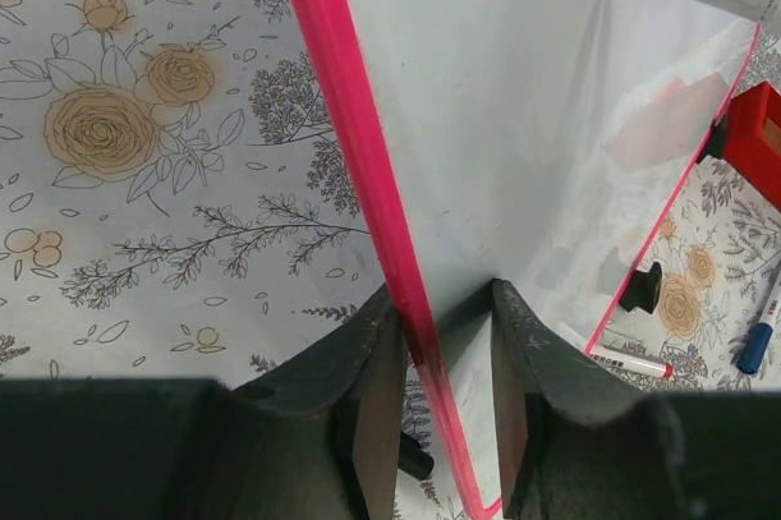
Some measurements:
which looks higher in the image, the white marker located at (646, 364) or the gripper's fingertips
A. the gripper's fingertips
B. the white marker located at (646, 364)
A
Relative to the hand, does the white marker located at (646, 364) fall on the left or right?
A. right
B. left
A
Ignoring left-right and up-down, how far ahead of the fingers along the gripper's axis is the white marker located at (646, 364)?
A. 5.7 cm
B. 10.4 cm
A
